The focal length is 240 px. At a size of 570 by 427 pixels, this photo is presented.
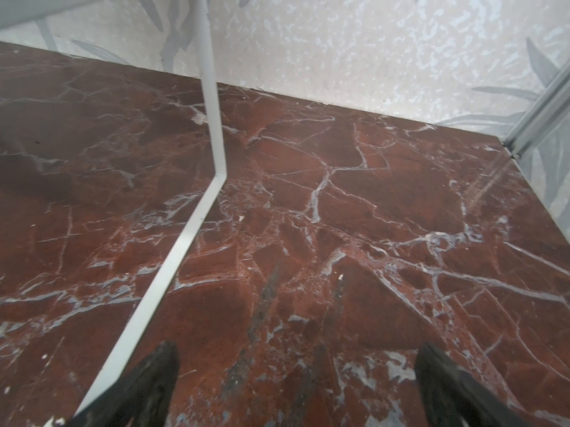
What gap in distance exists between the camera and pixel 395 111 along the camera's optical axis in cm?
40.9

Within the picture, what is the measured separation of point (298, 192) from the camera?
0.832 ft

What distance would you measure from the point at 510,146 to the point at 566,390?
36.6cm

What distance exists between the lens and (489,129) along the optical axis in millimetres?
396

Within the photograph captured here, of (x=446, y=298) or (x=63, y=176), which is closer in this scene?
(x=446, y=298)

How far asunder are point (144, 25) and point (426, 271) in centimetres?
50.5

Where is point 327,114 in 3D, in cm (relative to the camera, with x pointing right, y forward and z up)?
(6.3, 35.6, 13.8)

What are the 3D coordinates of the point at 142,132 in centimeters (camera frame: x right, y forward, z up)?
(-16.8, 29.1, 9.0)

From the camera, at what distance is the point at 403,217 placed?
0.803 ft

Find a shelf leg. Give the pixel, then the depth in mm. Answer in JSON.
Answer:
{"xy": [211, 110], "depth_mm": 201}

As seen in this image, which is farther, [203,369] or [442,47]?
[442,47]

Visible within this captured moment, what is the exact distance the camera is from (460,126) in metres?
0.405

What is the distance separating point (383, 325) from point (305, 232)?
3.71 inches

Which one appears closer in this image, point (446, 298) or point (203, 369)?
point (203, 369)

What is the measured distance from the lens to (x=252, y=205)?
23.7cm

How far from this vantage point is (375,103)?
404 mm

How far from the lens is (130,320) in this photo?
0.165m

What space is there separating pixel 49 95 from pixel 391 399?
48.1cm
